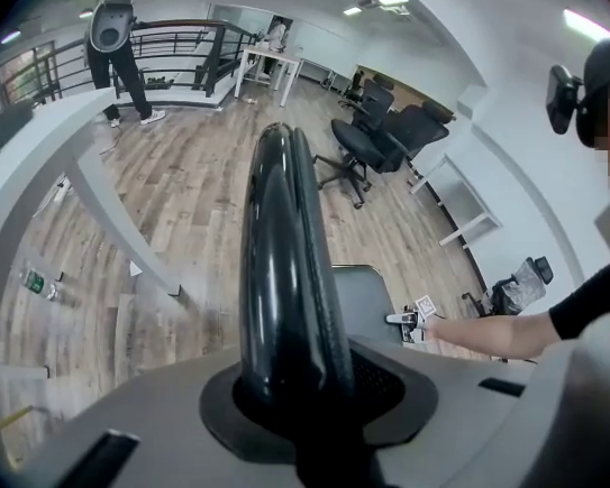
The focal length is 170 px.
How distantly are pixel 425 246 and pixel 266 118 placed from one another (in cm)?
240.6

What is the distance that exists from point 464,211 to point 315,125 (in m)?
2.774

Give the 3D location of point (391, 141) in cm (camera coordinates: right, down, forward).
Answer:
(56.6, -69.1, 96.2)

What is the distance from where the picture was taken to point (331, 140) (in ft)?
6.869

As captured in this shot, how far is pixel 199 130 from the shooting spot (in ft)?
4.231

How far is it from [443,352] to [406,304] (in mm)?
580

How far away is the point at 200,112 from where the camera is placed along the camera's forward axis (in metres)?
1.468

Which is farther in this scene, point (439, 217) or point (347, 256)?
point (439, 217)

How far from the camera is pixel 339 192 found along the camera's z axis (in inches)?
58.86

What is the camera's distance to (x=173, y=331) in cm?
57.3

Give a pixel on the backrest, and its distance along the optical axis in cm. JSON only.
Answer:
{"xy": [415, 130], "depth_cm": 108.7}

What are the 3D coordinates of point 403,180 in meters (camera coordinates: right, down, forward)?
(1.578, -1.055, 2.408)

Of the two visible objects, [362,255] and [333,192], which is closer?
[362,255]

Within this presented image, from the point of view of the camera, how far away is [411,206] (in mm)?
1978

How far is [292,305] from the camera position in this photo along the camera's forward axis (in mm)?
71

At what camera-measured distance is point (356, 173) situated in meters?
1.531

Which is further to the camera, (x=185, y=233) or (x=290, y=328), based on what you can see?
(x=185, y=233)

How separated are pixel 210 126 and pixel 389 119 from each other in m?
1.689
